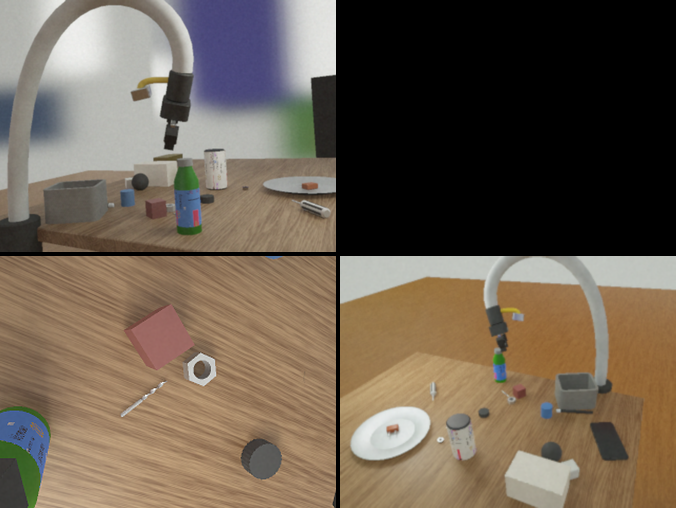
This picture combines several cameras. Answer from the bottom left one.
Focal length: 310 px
> Depth reading at the surface at (65, 456) in centimetres? Digits only.
26.2
> Which is farther from the spot the photo was taken from, the surface at (94, 283) or the cap @ (261, 458)?
cap @ (261, 458)
> If you measured from the camera, would the nut @ (207, 372) or the block @ (159, 337) be closer?
block
> What's the distance from my viewpoint to the surface at (304, 339) in centimetres? Digits only.
31.3
> How far into the scene is the surface at (59, 348), counting from the camera in centimetres? Digits only.
24.9
> what is distance between the block @ (159, 337) and the nut @ (207, 372)
(Unit: centimetres) Digits only.
6.8
